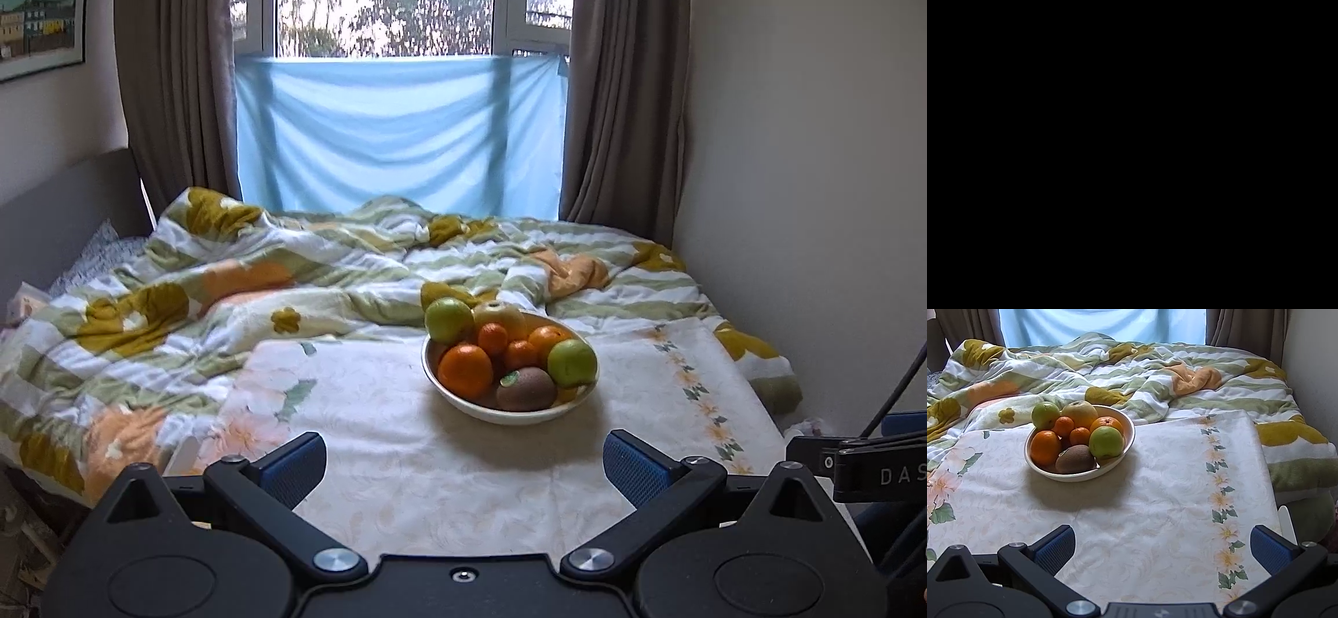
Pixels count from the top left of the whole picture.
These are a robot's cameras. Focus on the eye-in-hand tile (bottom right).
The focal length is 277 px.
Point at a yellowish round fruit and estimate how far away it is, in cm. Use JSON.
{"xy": [1079, 413], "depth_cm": 46.1}
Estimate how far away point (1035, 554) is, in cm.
9.2
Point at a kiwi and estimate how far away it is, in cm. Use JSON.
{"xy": [1075, 459], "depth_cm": 40.1}
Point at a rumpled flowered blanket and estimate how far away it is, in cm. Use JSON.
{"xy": [1120, 375], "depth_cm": 107.7}
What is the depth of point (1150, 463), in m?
0.452
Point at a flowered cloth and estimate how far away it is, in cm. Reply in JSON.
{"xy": [1164, 501], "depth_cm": 39.4}
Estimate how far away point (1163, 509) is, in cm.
38.3
